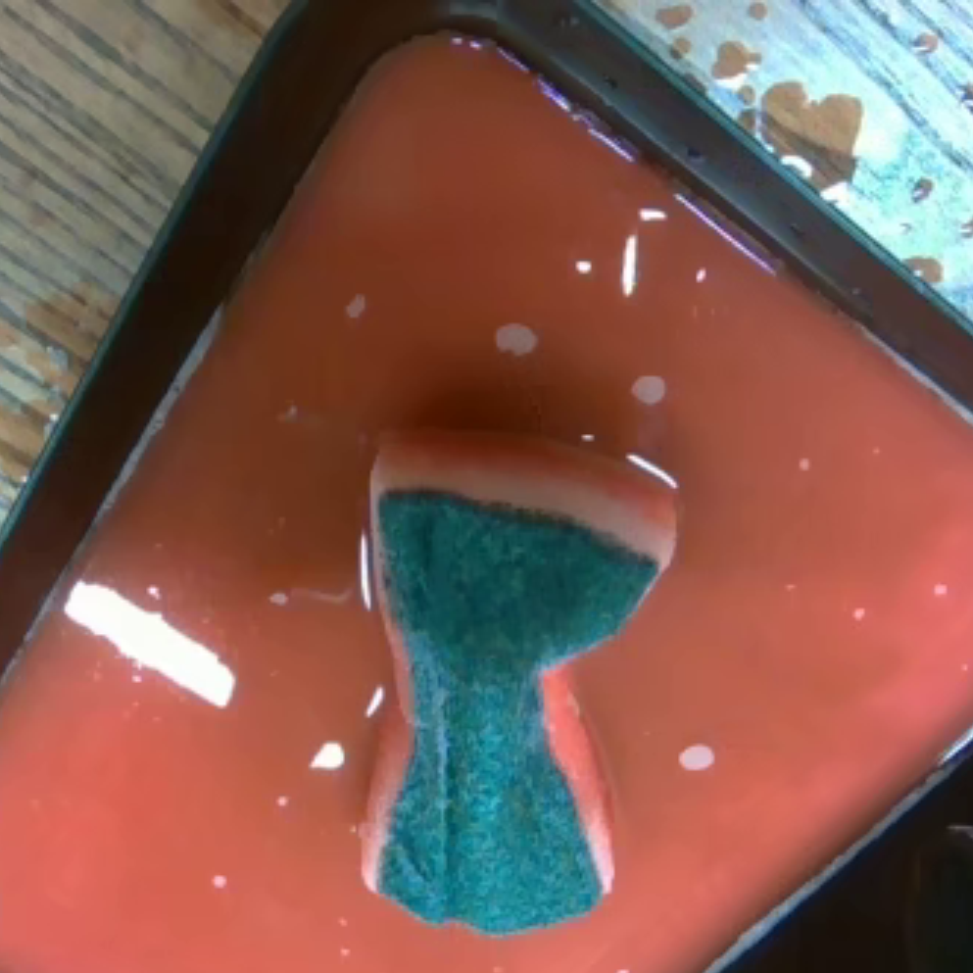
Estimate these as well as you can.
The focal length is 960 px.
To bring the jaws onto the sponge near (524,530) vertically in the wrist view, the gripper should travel 0.5 centimetres up.
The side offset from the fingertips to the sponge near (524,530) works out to 1.2 centimetres to the right.
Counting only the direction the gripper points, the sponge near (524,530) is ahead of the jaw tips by 6.7 centimetres.
